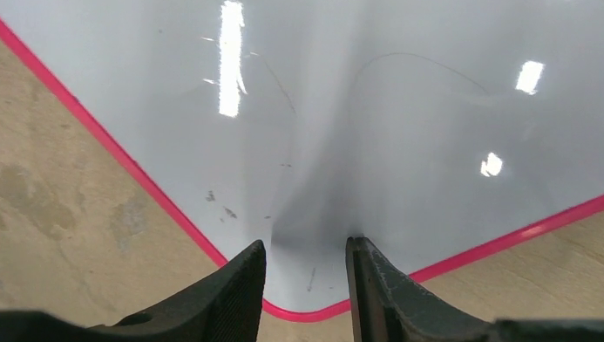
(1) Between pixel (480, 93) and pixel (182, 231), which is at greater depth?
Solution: I think pixel (182, 231).
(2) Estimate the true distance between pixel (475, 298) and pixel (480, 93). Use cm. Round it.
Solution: The distance is about 9 centimeters.
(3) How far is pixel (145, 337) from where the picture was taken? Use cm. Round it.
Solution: Approximately 6 centimeters.
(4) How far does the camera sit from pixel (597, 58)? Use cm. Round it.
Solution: Roughly 10 centimeters from the viewpoint.
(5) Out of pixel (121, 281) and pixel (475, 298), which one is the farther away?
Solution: Pixel (121, 281) is farther.
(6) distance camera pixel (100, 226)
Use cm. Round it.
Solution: About 18 centimeters.
